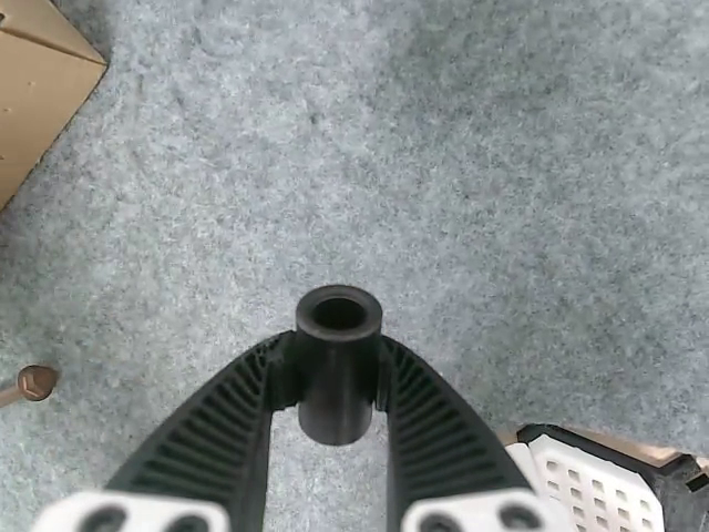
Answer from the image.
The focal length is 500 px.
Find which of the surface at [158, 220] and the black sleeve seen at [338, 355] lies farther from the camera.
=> the surface at [158, 220]
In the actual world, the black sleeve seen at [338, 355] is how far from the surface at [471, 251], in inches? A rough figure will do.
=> 6in
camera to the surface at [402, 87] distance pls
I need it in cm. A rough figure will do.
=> 23cm
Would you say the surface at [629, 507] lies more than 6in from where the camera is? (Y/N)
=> Y
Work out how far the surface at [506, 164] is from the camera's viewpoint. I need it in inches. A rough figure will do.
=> 9in
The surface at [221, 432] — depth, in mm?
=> 93mm
